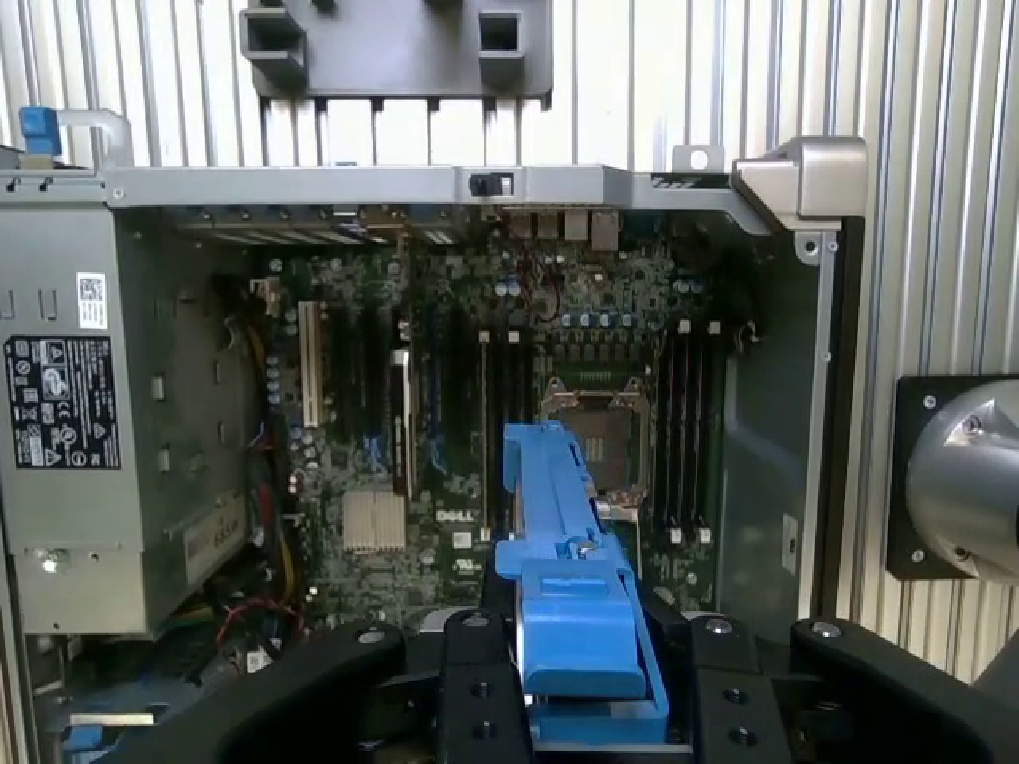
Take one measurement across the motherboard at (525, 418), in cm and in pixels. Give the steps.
True size ≈ 32.2 cm
Opposite edges: (268, 418), (720, 418)
Apparent size = 720 - 268 = 452 px
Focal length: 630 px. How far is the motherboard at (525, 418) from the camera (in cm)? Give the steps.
Depth = focal length · true size / apparent size = 630 · 32.2 / 452 = 44.9 cm
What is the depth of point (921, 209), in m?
0.45
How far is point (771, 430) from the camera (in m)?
0.38
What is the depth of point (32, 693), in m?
0.33
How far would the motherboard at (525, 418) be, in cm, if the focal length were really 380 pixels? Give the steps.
Depth = focal length · true size / apparent size = 380 · 32.2 / 452 = 27.1 cm
